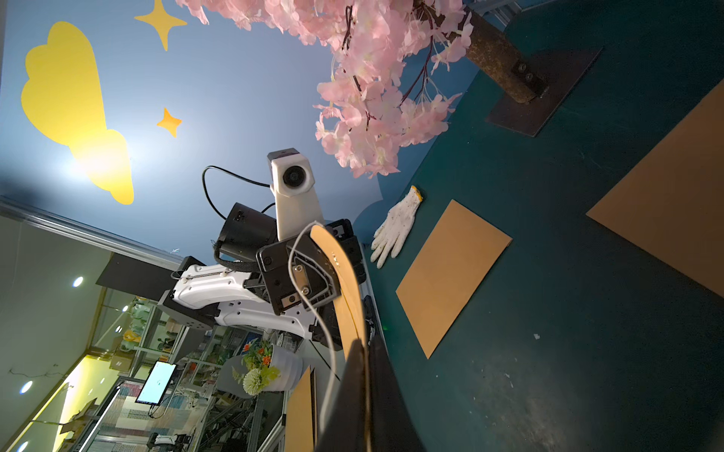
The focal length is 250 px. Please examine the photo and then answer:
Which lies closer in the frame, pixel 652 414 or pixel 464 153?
pixel 652 414

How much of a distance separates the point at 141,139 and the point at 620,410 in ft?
3.166

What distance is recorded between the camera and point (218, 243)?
1.172 feet

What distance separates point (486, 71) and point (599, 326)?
0.386m

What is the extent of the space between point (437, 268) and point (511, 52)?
0.368 meters

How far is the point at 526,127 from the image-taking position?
0.449 m

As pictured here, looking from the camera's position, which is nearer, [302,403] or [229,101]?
[229,101]

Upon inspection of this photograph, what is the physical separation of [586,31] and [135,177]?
1.041m

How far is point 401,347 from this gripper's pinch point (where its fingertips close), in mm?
470

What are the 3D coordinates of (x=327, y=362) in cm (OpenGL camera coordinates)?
(-10.5, -41.8, -75.3)

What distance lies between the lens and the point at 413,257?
0.596 m

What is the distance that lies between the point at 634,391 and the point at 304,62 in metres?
0.754

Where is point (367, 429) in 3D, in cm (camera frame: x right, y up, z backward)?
(0.1, -5.2, -6.4)

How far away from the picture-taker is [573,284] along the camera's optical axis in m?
0.297

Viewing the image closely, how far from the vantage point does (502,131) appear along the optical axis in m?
0.501

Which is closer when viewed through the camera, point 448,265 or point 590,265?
point 590,265

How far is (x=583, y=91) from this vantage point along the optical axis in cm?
38.3

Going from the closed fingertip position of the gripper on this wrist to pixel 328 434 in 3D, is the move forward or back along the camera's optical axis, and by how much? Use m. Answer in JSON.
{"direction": "back", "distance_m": 0.038}

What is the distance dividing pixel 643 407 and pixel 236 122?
2.697ft

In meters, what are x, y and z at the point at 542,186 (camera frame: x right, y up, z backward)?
(0.269, 0.035, -0.380)

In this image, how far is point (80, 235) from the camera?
27.90 inches

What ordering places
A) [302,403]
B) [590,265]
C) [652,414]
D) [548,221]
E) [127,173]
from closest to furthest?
[652,414]
[590,265]
[548,221]
[127,173]
[302,403]

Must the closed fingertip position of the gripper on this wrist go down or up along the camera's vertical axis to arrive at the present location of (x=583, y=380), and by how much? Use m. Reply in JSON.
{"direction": "down", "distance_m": 0.110}

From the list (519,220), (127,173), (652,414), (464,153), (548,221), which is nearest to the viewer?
(652,414)

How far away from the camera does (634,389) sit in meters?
0.227

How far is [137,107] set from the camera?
0.620 metres

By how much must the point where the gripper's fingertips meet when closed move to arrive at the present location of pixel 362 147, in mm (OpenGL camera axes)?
(-1, 120, -200)
